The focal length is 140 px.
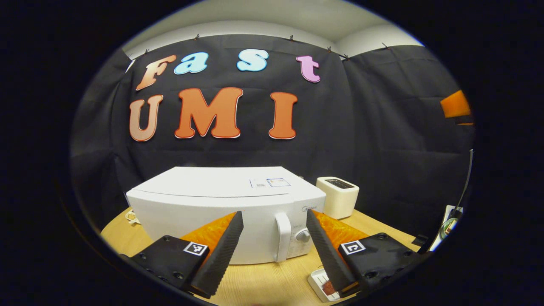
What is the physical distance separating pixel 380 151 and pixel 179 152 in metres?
1.226

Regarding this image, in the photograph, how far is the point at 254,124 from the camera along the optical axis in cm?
70.3

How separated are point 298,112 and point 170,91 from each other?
803 millimetres

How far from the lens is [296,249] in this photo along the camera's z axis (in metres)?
0.224

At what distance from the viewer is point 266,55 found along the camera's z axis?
66.7 cm

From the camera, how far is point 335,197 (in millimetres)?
444

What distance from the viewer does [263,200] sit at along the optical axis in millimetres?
206

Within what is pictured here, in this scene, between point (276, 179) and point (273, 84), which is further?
point (273, 84)

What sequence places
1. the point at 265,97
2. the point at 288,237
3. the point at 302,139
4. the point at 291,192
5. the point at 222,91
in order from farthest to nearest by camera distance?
the point at 302,139
the point at 265,97
the point at 222,91
the point at 291,192
the point at 288,237

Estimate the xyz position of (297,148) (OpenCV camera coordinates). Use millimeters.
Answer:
(153, -49, 793)

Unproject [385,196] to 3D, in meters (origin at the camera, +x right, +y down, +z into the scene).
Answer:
(0.731, 0.295, 0.614)

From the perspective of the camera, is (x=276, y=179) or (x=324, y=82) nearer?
(x=276, y=179)

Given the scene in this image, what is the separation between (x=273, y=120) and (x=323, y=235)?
71.1 centimetres

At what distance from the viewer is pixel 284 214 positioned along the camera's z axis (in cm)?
20.4

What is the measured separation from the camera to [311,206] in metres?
0.212

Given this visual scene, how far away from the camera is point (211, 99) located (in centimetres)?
61.7

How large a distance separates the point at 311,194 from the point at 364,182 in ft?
2.709

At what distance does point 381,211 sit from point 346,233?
91.3 centimetres

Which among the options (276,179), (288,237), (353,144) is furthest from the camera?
(353,144)

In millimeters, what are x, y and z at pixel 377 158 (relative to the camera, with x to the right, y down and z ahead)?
(707, 15, 717)

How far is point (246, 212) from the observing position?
190 mm

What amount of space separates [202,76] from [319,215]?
2.882ft

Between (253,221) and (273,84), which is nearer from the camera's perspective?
(253,221)
